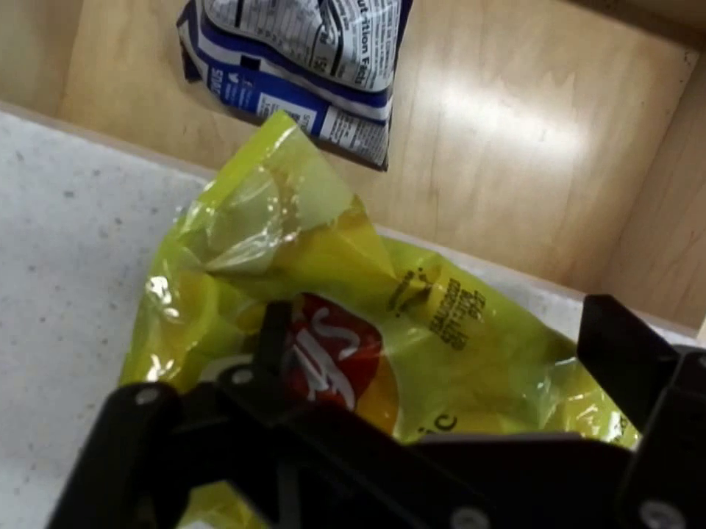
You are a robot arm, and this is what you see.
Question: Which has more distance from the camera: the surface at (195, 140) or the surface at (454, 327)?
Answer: The surface at (195, 140).

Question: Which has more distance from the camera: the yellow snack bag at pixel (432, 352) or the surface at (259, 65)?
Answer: The surface at (259, 65).

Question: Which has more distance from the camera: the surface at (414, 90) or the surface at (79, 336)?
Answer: The surface at (414, 90).

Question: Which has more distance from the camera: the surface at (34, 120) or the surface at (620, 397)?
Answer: The surface at (34, 120).

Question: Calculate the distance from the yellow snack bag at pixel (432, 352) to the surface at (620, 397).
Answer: 4.8 cm.

